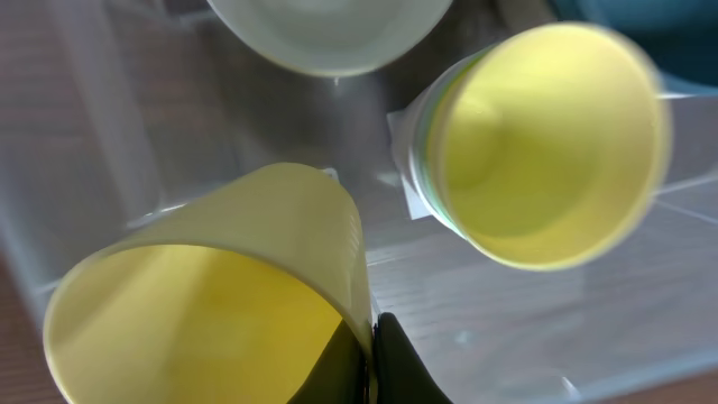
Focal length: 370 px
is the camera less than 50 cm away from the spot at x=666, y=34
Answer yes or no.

Yes.

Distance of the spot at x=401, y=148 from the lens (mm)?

Depth: 228 mm.

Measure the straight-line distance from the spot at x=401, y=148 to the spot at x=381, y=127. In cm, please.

I get 1.9 cm.

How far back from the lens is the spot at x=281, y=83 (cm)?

22.3 cm.

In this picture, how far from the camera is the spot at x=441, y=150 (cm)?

Close to 11.4 cm.

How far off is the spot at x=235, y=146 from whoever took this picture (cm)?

That's 22.8 cm.

